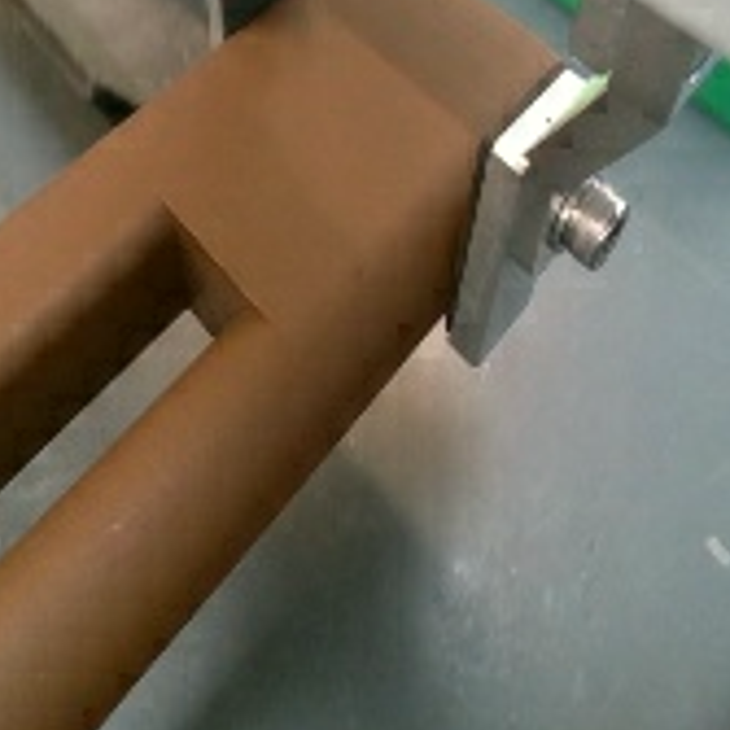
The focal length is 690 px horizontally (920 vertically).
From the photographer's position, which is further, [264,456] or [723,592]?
[723,592]

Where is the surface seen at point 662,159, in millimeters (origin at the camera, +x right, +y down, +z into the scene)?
(106, -55, 250)

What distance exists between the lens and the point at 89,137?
238mm

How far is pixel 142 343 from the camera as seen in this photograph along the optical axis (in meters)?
0.134

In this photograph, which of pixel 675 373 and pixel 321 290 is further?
pixel 675 373

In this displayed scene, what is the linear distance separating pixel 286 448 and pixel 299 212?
0.033 metres

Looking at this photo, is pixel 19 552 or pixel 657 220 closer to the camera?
pixel 19 552

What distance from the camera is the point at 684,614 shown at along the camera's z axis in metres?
0.177

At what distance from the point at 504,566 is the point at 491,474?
0.020 m

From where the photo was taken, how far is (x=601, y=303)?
219 millimetres

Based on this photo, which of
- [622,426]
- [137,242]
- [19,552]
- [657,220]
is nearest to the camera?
[19,552]

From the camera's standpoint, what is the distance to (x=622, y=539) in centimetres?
18.5

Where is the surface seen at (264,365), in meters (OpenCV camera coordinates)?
(-0.017, 0.000, 0.112)

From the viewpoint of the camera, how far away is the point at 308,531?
0.589 ft

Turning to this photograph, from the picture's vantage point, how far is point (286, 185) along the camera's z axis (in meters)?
0.127

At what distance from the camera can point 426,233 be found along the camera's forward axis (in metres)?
0.128

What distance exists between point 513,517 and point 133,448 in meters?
0.110

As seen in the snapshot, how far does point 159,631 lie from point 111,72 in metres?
0.165

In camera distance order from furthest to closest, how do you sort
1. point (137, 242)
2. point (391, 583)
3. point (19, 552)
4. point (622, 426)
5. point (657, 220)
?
point (657, 220), point (622, 426), point (391, 583), point (137, 242), point (19, 552)

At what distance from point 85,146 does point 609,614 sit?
201 mm

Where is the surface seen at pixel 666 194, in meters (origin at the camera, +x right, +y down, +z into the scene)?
(0.104, -0.045, 0.243)

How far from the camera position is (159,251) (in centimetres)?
12.6

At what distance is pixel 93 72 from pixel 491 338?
14.1 cm
